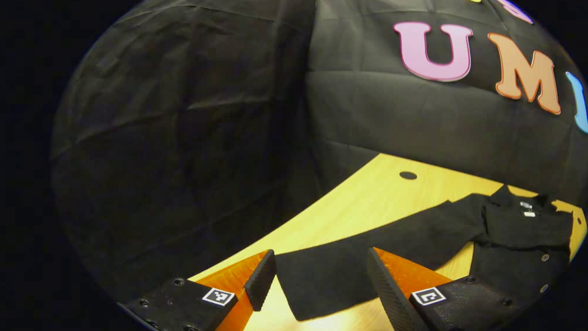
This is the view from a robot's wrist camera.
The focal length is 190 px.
<question>Are the camera and the wooden table at (358, 199) separated by more than 20 cm?
A. Yes
B. No</question>
<answer>A</answer>
<question>What's farther from the viewpoint: point (217, 280) or point (366, 98)?
A. point (217, 280)
B. point (366, 98)</question>
<answer>B</answer>
<question>Report the depth value at point (258, 158).
A. 62.2 cm
B. 279.1 cm
C. 131.7 cm
D. 591.4 cm</question>
<answer>A</answer>
<question>Between point (343, 306) and point (289, 77), which is further from where the shot was taken?
A. point (289, 77)
B. point (343, 306)</question>
<answer>A</answer>
<question>Depth of point (205, 106) from the viewer?
A. 43.2 cm
B. 88.8 cm</question>
<answer>A</answer>
